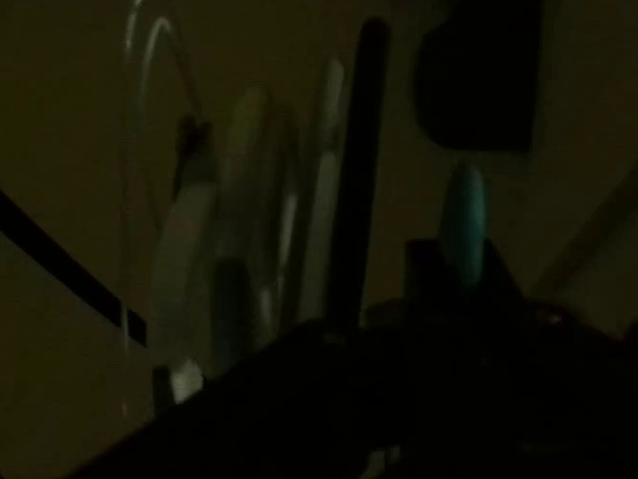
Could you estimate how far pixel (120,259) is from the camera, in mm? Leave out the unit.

756

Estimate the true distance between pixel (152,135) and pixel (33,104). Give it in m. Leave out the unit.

0.148

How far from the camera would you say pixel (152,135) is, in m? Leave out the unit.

0.800

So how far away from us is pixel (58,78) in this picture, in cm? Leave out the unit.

82.8

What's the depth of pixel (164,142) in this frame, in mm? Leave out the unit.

797

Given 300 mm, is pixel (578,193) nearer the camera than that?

No

